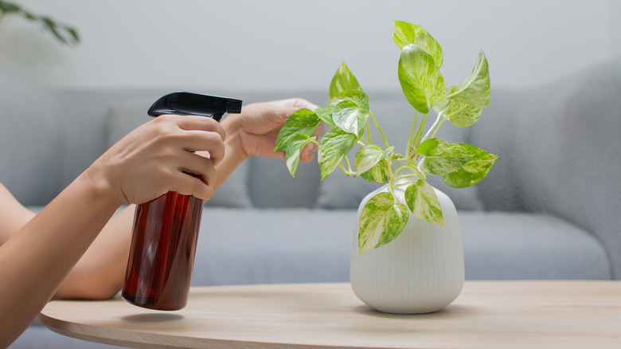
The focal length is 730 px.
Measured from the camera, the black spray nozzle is 731 mm away.
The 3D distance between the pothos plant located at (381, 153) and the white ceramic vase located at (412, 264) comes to 123 mm.
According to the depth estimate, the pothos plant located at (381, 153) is 738 mm from the camera.
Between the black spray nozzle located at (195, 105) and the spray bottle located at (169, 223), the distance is 120 mm.
